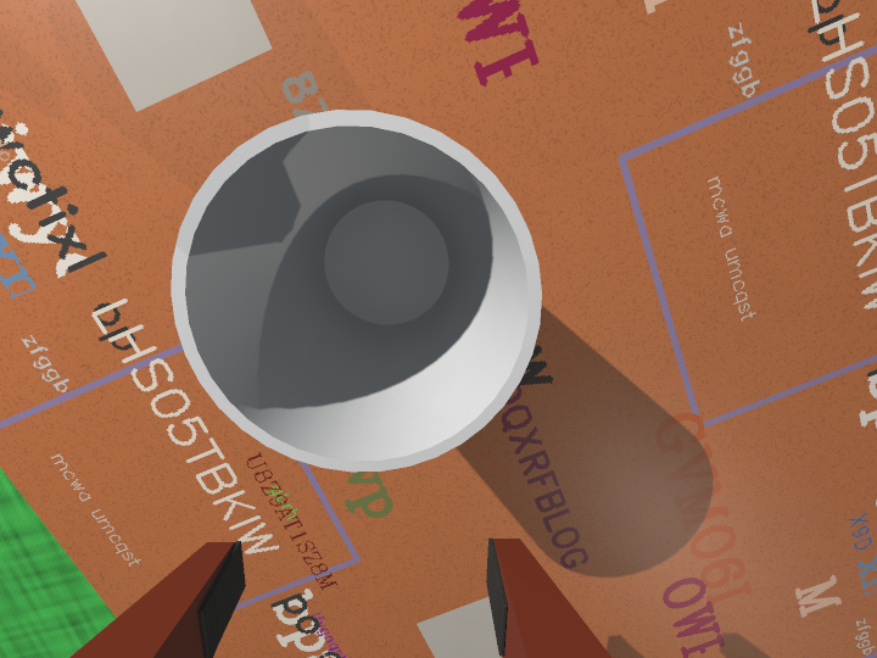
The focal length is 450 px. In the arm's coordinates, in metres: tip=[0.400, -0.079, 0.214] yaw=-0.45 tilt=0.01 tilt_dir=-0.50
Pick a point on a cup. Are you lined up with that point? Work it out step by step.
Cup: at (356, 290)
Spot straight below the gripper: (395, 366)
Error right in the image ≈ -0.016 m
Error up in the image ≈ 0.036 m
Image right, in the arm's axes = (cos(yaw), sin(yaw)) = (cos(-0.45), sin(-0.45)) = (0.900, -0.435)
Image up, in the arm's axes = (-sin(yaw), cos(yaw)) = (0.435, 0.900)
Move = error right × image right + error up × image up = -0.016 × (0.900, -0.435) + 0.036 × (0.435, 0.900) = (0.001, 0.039) m
Target = tip + move = (0.400, -0.079) + (0.001, 0.039) = (0.401, -0.040) m
Length of the move = √(0.001² + 0.039²) = 0.039 m
Lined up (within 0.02 m)? 0.039 ≥ 0.02, so no
